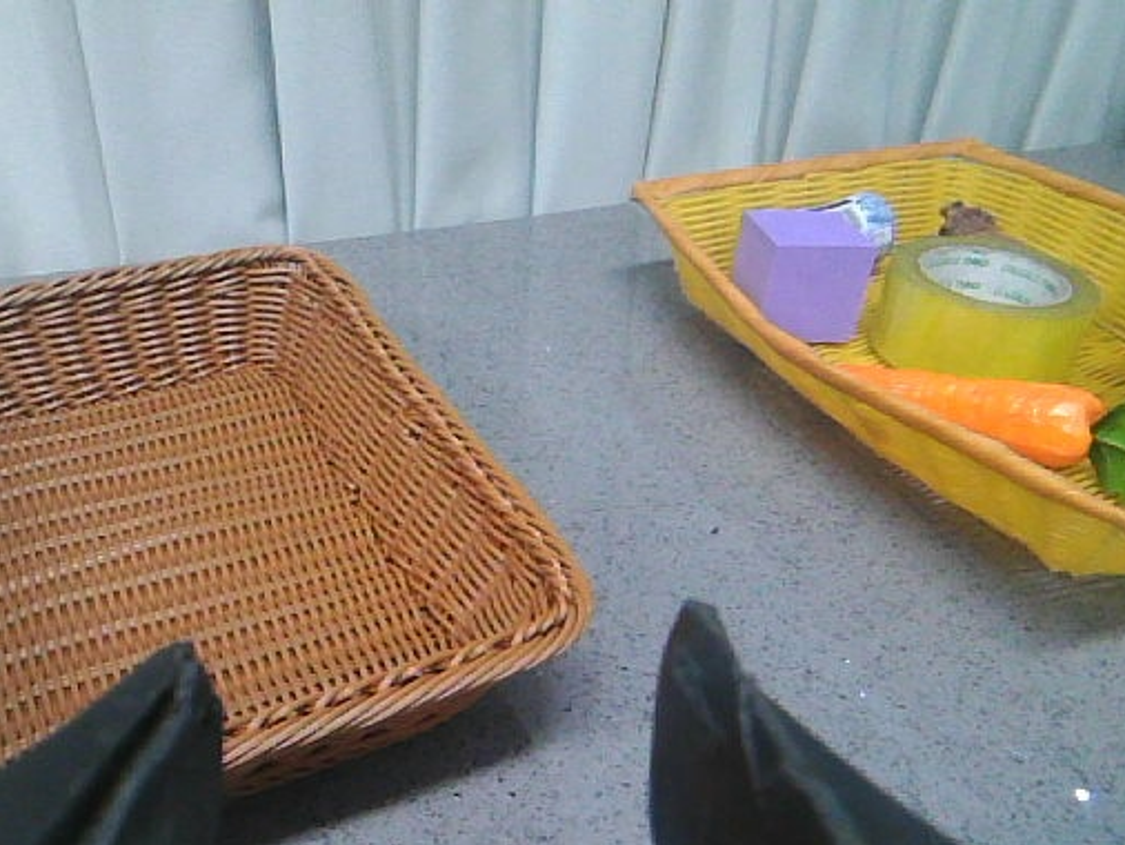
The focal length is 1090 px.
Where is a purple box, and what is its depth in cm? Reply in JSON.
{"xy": [805, 261], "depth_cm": 60.9}
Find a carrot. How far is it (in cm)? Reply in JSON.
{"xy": [1043, 421], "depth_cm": 51.2}
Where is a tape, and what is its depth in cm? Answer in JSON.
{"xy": [979, 305], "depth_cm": 57.9}
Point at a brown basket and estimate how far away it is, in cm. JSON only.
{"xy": [110, 465], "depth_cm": 53.4}
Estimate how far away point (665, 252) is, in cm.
77.6
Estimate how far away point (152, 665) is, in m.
0.11
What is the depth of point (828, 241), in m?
0.61
